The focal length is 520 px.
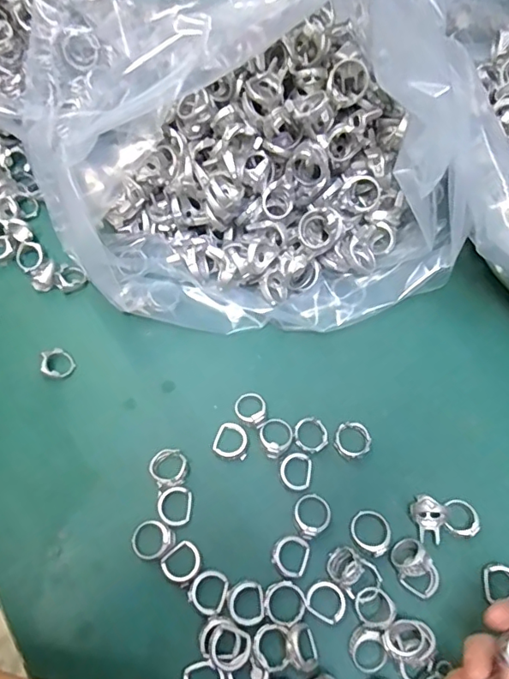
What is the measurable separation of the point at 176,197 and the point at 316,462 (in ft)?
0.672

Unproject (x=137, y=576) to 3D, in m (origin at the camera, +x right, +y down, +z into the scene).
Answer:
(-0.071, 0.145, 0.319)

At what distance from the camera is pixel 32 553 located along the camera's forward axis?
0.324 meters

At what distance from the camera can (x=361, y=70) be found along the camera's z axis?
0.348m

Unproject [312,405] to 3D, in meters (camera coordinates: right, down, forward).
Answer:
(0.040, 0.046, 0.363)

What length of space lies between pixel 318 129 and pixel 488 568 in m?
0.305

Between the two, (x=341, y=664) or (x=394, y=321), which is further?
(x=394, y=321)

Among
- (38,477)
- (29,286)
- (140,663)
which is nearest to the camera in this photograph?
(140,663)

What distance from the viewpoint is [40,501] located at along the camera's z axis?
1.095ft

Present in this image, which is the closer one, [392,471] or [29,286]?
[392,471]

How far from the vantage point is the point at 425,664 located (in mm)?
307

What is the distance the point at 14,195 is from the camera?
40.2 centimetres

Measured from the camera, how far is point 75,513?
1.086 ft

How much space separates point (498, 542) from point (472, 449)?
0.060 metres

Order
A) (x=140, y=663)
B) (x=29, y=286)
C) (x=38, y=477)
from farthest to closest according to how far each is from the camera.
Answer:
(x=29, y=286) → (x=38, y=477) → (x=140, y=663)

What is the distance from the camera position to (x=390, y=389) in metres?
0.375

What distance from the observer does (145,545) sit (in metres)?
0.323

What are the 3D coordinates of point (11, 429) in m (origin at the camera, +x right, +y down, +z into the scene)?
(-0.164, 0.061, 0.354)

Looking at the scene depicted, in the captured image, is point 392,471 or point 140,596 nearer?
point 140,596

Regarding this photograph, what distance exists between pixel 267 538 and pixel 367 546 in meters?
0.062

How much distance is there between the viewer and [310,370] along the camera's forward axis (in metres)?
0.373

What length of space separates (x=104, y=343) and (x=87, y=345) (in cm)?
1.2

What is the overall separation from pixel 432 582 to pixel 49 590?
234 mm
